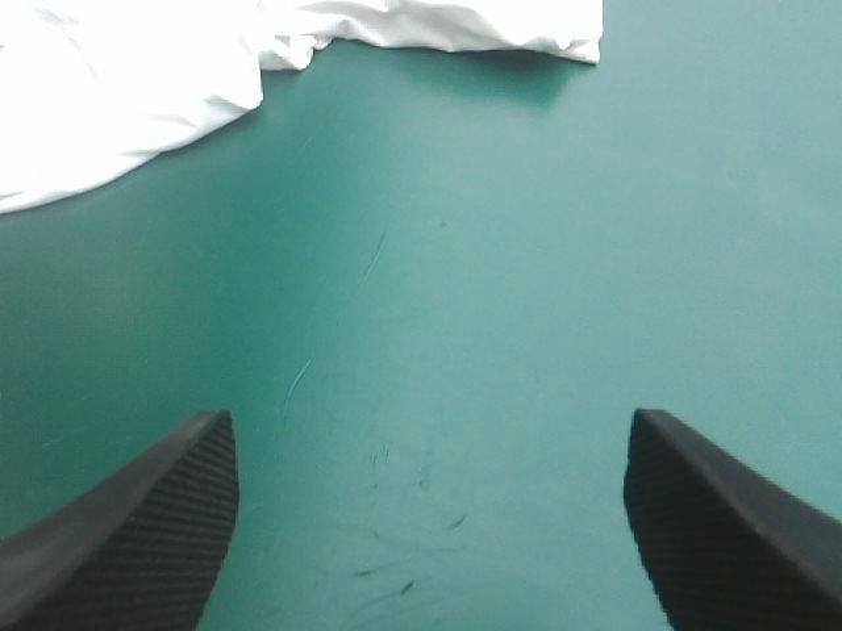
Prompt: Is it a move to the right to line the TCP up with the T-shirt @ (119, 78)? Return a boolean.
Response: false

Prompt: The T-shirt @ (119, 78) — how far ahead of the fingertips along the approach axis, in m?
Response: 0.31 m

